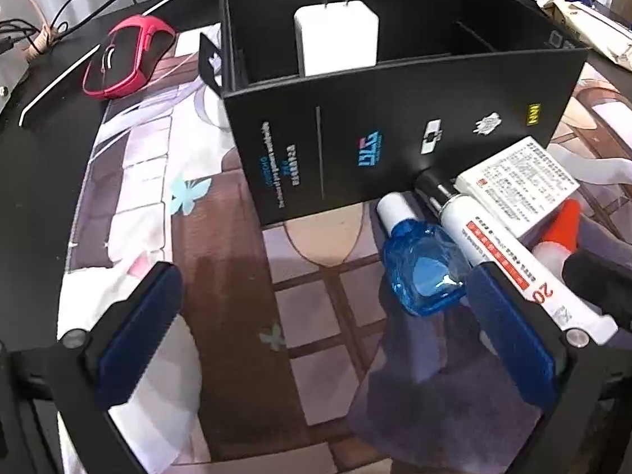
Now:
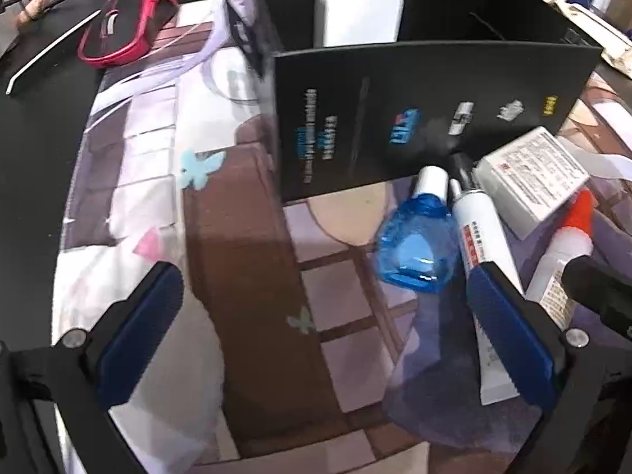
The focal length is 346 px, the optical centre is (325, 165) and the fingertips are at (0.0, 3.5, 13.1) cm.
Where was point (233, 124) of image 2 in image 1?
[220, 152]
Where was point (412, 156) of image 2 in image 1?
[382, 177]
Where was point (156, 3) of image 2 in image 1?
[152, 36]
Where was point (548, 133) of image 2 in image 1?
[535, 143]
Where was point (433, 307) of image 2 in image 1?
[403, 326]
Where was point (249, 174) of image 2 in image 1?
[232, 199]
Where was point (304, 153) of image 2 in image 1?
[272, 181]
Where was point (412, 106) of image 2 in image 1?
[375, 129]
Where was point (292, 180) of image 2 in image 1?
[266, 206]
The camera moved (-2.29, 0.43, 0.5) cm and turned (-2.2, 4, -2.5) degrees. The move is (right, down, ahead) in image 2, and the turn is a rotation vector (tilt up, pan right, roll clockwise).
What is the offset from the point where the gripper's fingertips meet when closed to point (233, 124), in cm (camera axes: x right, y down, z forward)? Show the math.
In image 1: (220, 152)
Lens distortion: small
With the camera's turn undone = (220, 152) rotated by (2.2, -4, 2.5) degrees = (194, 133)
Disparity in x = 194 - 233 = -39 px
Pixels from centre = 194 - 325 = -131 px
Depth = (focal length · move right - pixels from centre · move ahead) / disparity = (346 · (-2.29) - (-131) · 0.5) / (-39) = (-792.34 - (-65.5)) / (-39) = -726.84 / (-39) = 18.6 cm
Right of the camera ≈ -5.1 cm
Down from the camera ≈ -2.3 cm
From the fingertips = (right, down, depth) - fingertips = (-5.1, -2.3, 18.6) - (0.0, 3.5, 13.1) = (-5.1, -5.8, 5.5) cm
Would the fingertips close on that exact spot? no
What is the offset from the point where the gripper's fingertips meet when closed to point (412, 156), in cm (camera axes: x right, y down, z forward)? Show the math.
In image 1: (382, 177)
Lens distortion: small
With the camera's turn undone = (382, 177) rotated by (2.2, -4, 2.5) degrees = (357, 166)
Disparity in x = 357 - 412 = -55 px
Pixels from centre = 357 - 325 = 32 px
Depth = (focal length · move right - pixels from centre · move ahead) / disparity = (346 · (-2.29) - 32 · 0.5) / (-55) = (-792.34 - 16) / (-55) = -808.34 / (-55) = 14.7 cm
Right of the camera = (x - centre x) · depth / focal length = (412 - 325) · 14.7 / 346 = 3.7 cm
Down from the camera = (y - centre y) · depth / focal length = (156 - 165) · 14.7 / 346 = -0.4 cm
From the fingertips = (right, down, depth) - fingertips = (3.7, -0.4, 14.7) - (0.0, 3.5, 13.1) = (3.7, -3.9, 1.6) cm
Would the fingertips close on that exact spot? no
